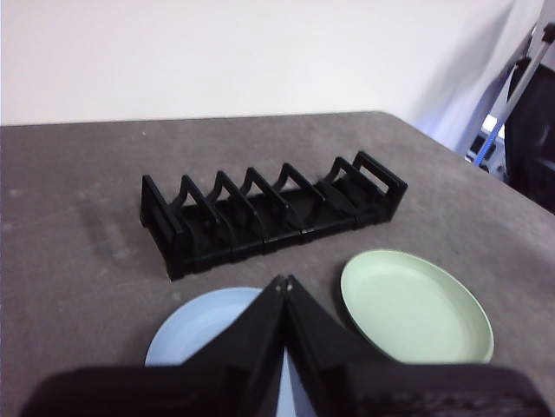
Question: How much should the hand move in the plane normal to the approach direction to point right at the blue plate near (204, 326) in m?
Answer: Left 0.086 m / down 0.196 m.

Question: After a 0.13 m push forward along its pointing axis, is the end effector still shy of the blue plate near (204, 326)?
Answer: Yes.

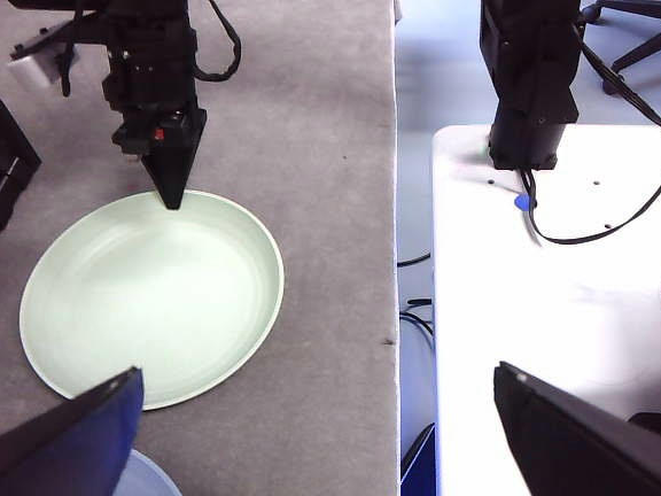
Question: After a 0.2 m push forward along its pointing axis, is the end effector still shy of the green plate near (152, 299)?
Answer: Yes.

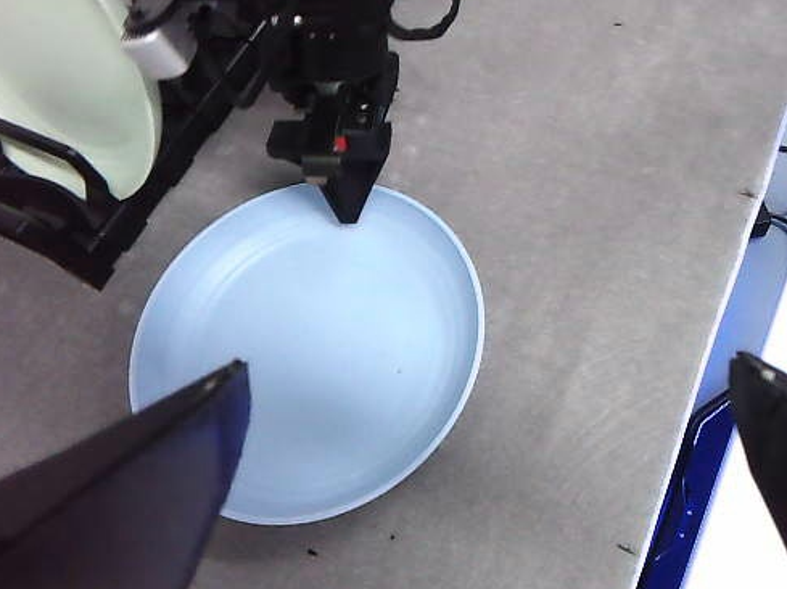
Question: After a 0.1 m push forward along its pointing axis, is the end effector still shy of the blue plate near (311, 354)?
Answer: Yes.

